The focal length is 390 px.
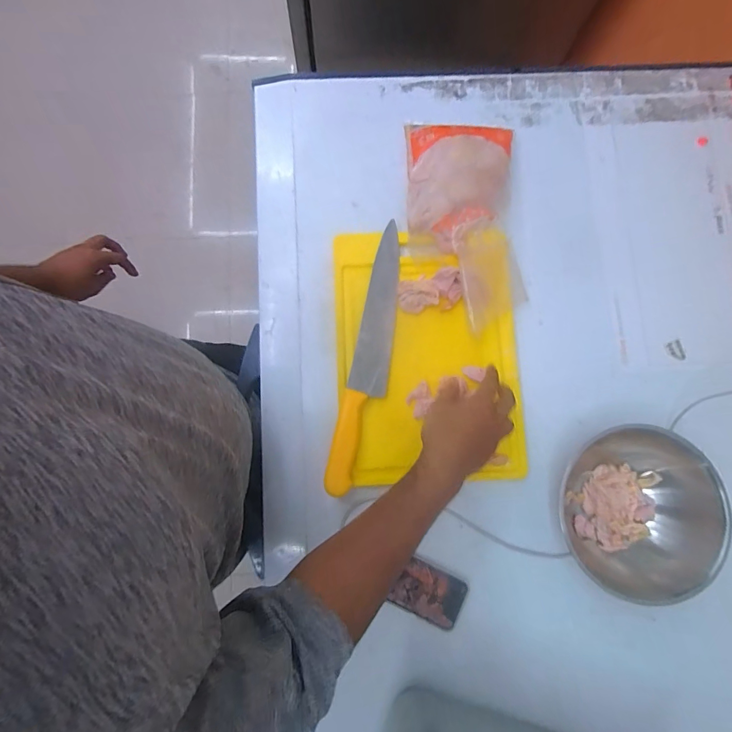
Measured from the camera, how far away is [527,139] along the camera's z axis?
616 millimetres

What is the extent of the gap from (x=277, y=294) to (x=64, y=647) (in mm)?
444

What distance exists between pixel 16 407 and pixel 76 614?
0.108m

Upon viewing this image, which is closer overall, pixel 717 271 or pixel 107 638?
pixel 107 638

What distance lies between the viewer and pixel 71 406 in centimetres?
23.9

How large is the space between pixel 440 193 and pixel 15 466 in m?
0.517

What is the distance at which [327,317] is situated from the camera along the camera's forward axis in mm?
548

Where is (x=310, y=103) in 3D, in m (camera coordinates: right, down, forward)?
(-0.085, -0.405, 0.607)

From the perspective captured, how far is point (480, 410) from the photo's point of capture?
1.661ft

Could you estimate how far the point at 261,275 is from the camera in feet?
1.861

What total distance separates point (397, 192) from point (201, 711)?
602 mm

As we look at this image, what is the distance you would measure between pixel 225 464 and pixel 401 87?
1.990 feet

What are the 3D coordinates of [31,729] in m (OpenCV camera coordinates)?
(-0.139, 0.150, 0.163)

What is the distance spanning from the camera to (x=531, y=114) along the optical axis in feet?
2.003

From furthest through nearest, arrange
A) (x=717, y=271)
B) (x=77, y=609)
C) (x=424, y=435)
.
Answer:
(x=717, y=271) → (x=424, y=435) → (x=77, y=609)

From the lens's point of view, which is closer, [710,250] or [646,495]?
[646,495]

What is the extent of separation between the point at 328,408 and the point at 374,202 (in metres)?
0.312

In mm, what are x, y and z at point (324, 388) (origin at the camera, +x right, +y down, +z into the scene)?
(-56, 31, 533)

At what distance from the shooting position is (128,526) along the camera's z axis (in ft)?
0.743

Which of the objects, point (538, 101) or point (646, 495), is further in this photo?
point (538, 101)

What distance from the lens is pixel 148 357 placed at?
340mm

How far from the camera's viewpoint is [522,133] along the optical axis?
613 mm

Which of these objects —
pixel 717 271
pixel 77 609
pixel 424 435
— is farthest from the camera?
pixel 717 271
